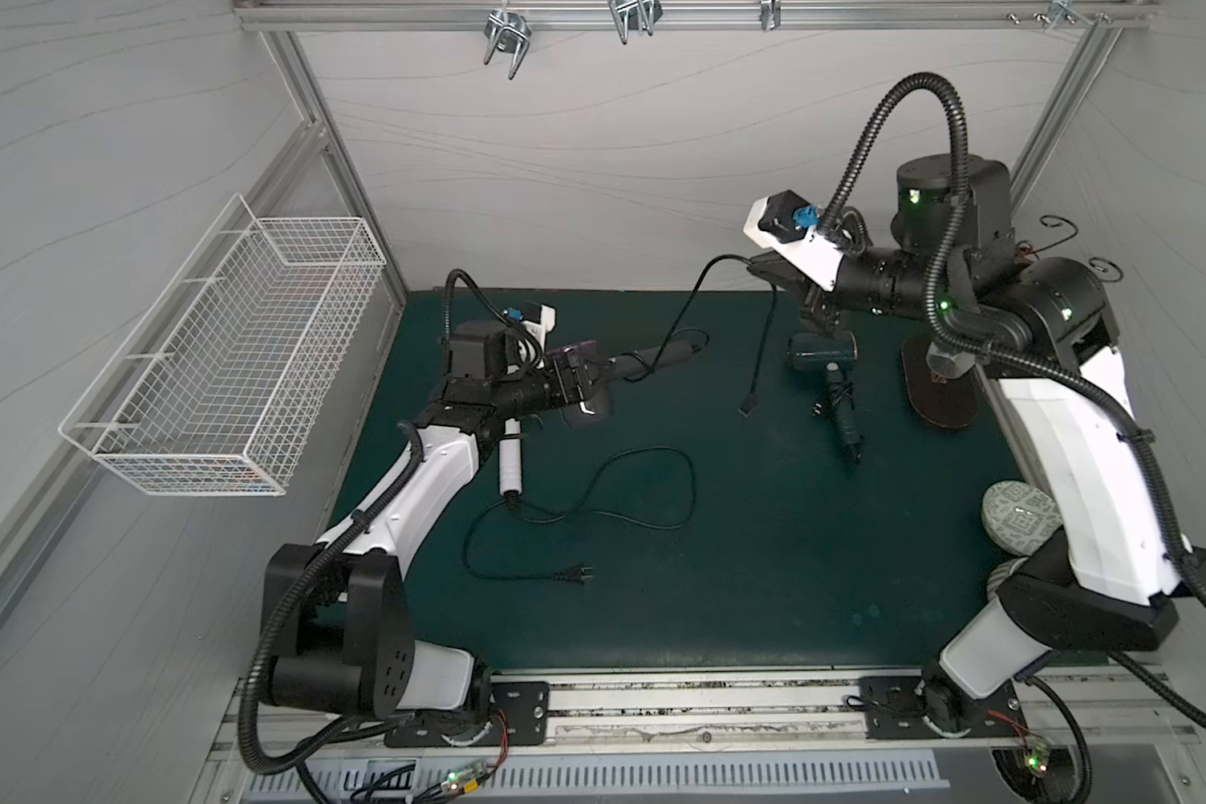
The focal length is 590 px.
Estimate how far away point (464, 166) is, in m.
1.022
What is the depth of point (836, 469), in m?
1.009
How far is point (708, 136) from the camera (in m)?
0.993
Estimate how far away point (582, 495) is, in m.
0.950
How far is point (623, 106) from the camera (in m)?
0.940
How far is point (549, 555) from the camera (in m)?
0.900
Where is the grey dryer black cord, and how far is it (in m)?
(857, 528), 0.917 m
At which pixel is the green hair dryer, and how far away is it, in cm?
(854, 432), 99.1 cm
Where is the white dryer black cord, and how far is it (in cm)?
(584, 585), 85.6 cm
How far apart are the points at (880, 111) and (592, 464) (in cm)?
73.9
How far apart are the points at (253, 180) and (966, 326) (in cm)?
92.2
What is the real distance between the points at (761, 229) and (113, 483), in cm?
67.7
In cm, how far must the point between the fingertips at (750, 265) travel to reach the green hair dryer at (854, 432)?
52.1
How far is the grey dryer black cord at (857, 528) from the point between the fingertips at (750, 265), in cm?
53.9
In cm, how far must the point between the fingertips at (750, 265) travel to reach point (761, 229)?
12.1
